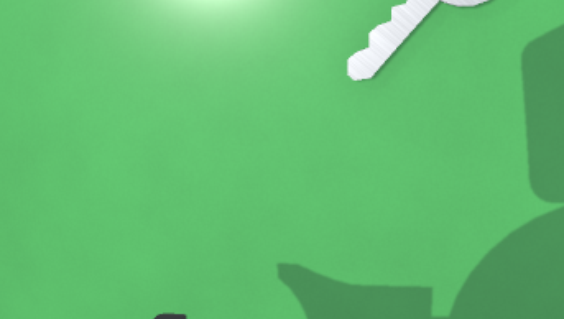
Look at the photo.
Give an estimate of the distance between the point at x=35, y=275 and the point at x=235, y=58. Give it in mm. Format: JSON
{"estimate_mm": 97}
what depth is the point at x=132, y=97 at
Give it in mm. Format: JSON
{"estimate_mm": 152}
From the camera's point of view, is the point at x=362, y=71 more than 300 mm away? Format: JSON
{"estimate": false}
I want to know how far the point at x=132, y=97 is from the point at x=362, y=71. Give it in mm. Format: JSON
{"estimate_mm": 62}
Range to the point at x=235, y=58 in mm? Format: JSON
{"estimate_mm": 144}
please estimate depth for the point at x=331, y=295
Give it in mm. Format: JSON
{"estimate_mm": 156}
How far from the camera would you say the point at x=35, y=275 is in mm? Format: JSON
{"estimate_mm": 174}
